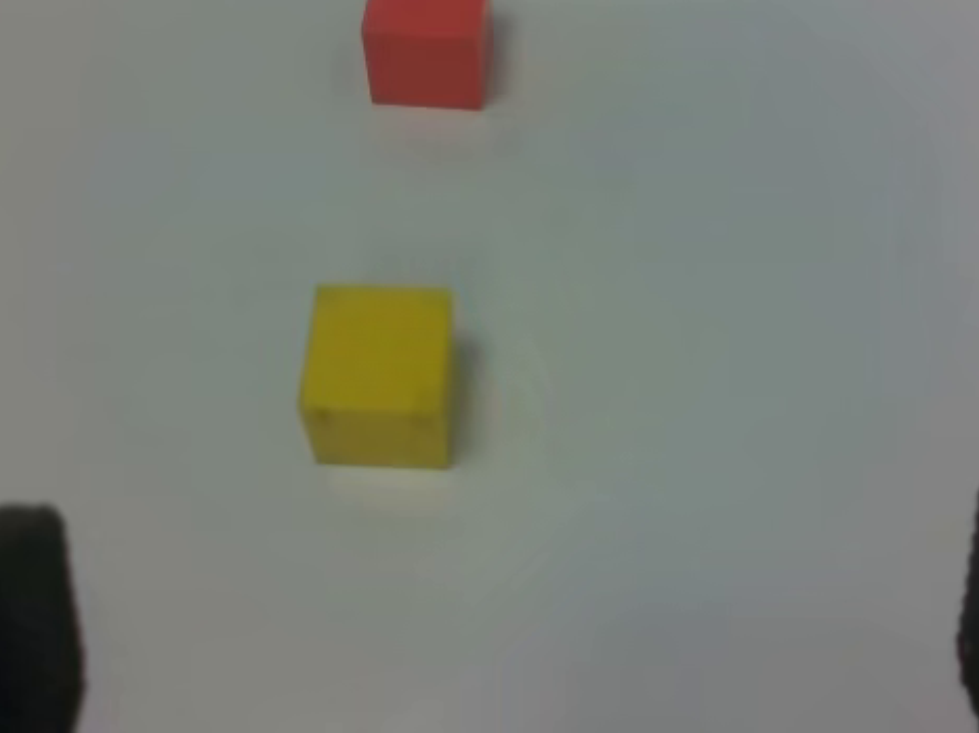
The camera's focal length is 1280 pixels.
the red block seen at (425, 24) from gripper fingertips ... 0.334 m
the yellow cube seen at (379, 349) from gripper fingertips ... 0.248 m
